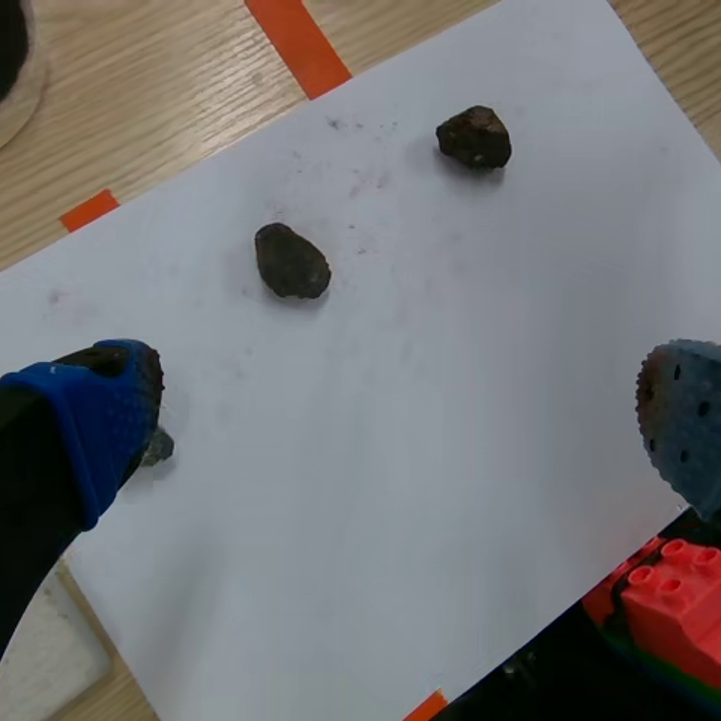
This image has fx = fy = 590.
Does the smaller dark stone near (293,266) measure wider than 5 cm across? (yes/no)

No

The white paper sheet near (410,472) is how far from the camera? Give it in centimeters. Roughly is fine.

21 cm

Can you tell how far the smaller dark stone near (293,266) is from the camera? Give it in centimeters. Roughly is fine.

20 cm

